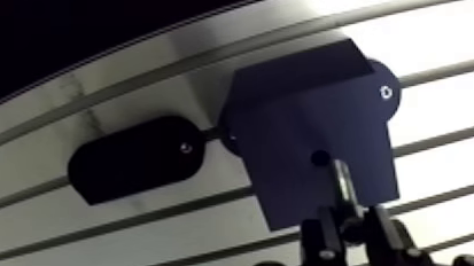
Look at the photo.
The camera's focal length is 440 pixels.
How much jaw opening does the black oval holder at (133, 158) require? Use inches. Number only.

1.8

distance the dark blue block at (305, 133) and the black oval holder at (133, 158)
Use inches. Number only.

5.1

Which is closer: the black oval holder at (133, 158), the dark blue block at (305, 133)?

dark blue block

